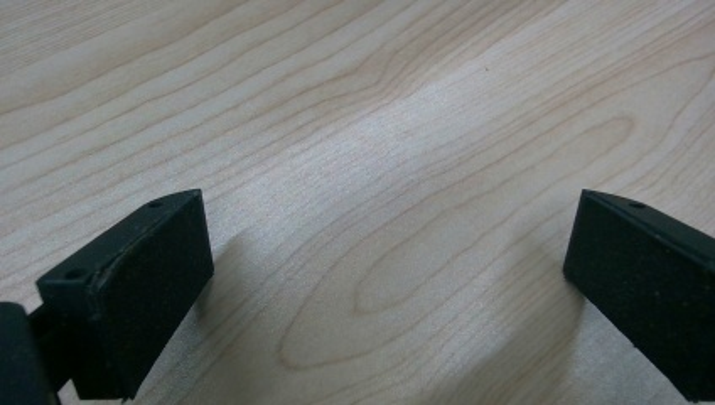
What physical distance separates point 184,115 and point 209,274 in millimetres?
54

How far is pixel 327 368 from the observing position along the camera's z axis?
0.284ft

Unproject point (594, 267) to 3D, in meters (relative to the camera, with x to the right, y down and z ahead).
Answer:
(0.050, 0.014, 0.077)

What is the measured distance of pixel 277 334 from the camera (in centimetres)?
9.0

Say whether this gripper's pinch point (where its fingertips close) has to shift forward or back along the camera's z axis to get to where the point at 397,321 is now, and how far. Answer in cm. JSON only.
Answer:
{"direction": "back", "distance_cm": 2.1}

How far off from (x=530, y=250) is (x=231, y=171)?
87 mm

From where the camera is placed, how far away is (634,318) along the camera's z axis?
0.223ft

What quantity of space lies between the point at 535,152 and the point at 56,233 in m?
0.139

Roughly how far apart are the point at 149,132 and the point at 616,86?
15.2 cm

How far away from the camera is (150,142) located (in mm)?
111

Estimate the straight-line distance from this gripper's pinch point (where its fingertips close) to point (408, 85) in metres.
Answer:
0.042

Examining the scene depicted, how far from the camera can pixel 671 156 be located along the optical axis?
110 millimetres

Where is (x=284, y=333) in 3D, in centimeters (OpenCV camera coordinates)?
(-1.8, 3.2, 9.0)

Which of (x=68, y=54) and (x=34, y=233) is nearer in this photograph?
(x=34, y=233)

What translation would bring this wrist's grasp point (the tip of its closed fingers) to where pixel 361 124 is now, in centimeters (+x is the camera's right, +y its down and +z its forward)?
(-0.9, -2.7, 0.3)

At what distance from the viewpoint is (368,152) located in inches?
4.34

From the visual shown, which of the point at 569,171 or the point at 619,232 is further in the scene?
the point at 569,171

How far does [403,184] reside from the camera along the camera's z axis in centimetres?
10.6

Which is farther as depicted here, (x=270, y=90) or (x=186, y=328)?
(x=270, y=90)

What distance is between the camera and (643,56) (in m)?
0.126

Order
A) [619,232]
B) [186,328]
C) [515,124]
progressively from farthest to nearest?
[515,124], [186,328], [619,232]

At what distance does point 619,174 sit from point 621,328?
0.182ft

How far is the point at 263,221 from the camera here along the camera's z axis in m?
0.102

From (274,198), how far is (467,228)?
0.055 metres

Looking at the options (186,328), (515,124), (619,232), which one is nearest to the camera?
(619,232)

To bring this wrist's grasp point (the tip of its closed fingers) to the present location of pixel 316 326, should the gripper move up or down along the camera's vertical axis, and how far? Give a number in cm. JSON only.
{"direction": "down", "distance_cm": 2.9}

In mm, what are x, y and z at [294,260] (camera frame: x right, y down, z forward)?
(-17, 15, 97)
